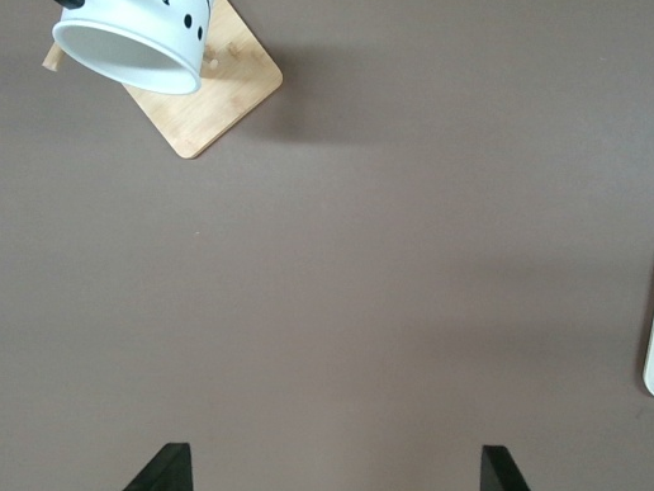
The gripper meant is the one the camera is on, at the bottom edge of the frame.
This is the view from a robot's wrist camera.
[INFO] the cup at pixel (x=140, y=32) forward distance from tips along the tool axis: 16.4 centimetres
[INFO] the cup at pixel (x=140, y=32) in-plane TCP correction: 13.5 centimetres to the left, then 21.0 centimetres up
